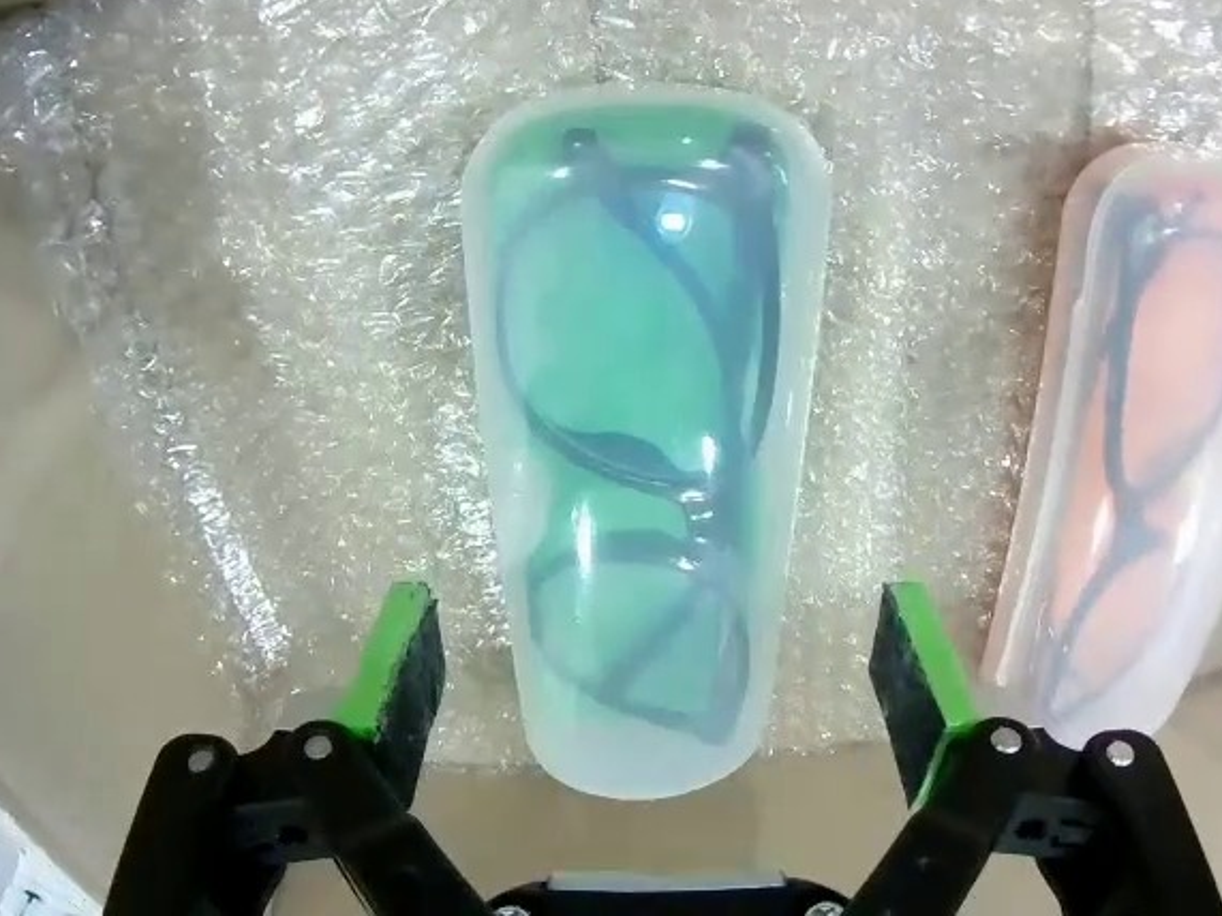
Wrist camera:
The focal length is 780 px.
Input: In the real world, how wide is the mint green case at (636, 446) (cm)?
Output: It measures about 6.8 centimeters.
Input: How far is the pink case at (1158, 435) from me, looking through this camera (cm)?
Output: Close to 14.4 centimeters.
